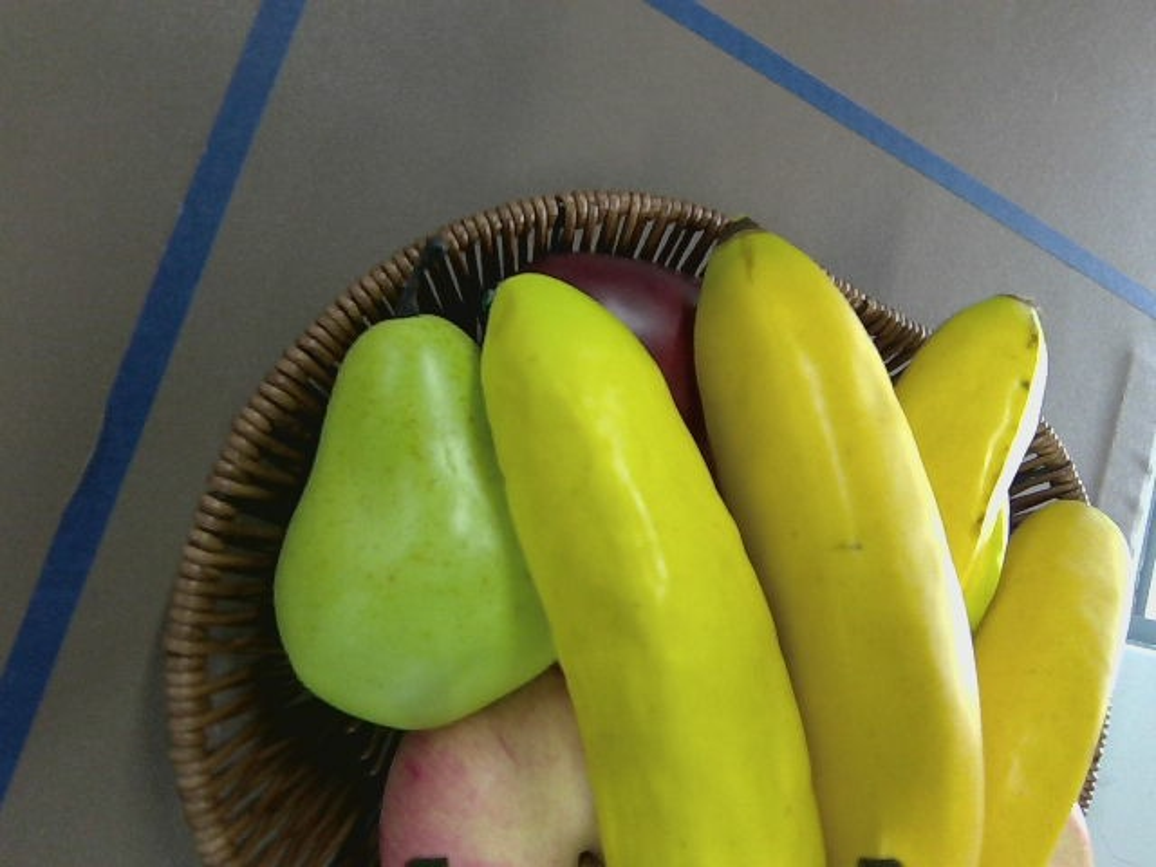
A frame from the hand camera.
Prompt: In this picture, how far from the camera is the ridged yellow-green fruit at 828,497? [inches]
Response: Maybe 6.4 in.

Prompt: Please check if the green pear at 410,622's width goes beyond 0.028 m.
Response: yes

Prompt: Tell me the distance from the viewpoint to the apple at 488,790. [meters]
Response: Maybe 0.176 m.

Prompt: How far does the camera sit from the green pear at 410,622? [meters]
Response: It's 0.167 m away.

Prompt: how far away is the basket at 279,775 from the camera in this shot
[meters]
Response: Roughly 0.201 m from the viewpoint.

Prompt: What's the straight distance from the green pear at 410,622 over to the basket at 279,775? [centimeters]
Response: Estimated: 6.8 cm.

